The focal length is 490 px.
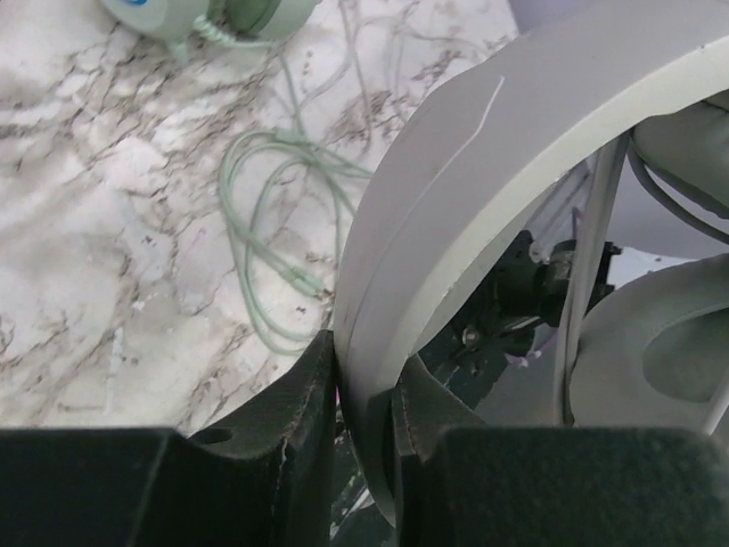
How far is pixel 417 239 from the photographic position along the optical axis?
0.305 feet

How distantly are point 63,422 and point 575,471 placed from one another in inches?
14.18

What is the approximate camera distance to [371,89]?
19.68 inches

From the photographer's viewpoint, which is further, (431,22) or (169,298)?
(431,22)

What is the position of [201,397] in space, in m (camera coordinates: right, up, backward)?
(-0.122, -0.093, -0.374)

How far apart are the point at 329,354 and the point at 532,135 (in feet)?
0.22

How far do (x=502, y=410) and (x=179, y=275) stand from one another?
42.9 centimetres

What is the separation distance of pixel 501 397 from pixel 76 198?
1.642 ft

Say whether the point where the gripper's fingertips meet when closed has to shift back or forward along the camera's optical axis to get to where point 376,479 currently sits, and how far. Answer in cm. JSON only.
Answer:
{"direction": "back", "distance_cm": 3.6}

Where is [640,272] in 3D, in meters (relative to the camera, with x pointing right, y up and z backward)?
(0.275, 0.001, -0.474)

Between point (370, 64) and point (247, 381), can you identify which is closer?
point (247, 381)

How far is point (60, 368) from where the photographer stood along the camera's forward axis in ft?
1.04

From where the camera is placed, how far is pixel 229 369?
1.278ft

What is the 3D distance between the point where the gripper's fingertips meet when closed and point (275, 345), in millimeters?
278

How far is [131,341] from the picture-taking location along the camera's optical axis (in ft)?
1.13

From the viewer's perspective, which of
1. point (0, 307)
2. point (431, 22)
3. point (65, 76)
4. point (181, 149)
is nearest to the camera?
point (0, 307)

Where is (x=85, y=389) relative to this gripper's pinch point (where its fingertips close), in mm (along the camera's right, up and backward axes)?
(-181, -55, -178)

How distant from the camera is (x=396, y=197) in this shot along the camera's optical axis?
103mm

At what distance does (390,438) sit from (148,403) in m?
0.30

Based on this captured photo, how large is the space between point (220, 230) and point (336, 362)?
29.8 centimetres

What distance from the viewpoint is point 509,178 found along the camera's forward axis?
0.08 meters

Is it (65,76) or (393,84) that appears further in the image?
(393,84)

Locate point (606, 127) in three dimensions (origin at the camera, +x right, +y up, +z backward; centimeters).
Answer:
(4.2, 2.5, -8.2)

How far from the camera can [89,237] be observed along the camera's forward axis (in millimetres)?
332

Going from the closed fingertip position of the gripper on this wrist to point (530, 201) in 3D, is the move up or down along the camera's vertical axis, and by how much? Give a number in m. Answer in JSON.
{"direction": "up", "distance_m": 0.033}

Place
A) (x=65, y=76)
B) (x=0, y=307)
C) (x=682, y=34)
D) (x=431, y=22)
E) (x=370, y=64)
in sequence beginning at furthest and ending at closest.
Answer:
(x=431, y=22) > (x=370, y=64) > (x=65, y=76) > (x=0, y=307) > (x=682, y=34)

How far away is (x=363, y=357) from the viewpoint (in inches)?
4.02
